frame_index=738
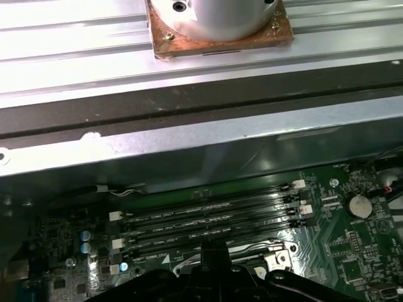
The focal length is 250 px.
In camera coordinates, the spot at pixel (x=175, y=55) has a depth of 10.5 inches.
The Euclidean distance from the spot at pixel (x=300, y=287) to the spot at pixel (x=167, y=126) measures 3.3 inches.
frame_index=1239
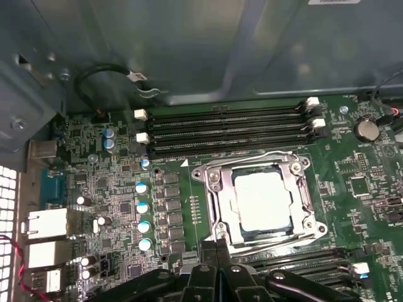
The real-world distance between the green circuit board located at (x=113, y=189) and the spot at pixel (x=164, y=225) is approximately 1.9 inches.
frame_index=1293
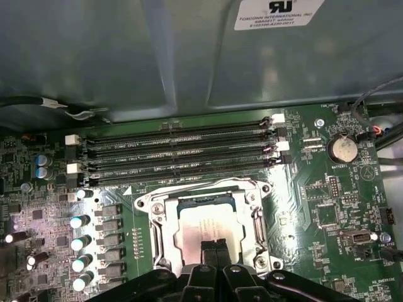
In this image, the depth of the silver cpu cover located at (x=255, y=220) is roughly 7.1 inches.
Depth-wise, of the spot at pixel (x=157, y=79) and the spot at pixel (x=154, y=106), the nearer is the spot at pixel (x=157, y=79).
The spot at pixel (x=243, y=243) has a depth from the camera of 7.0 inches.
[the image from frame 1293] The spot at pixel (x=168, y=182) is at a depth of 7.4 inches.
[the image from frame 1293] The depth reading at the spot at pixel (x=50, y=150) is 7.3 inches.
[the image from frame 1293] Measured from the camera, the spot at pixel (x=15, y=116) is 6.0 inches away.
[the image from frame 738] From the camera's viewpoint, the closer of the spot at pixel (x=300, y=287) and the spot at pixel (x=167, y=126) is the spot at pixel (x=167, y=126).
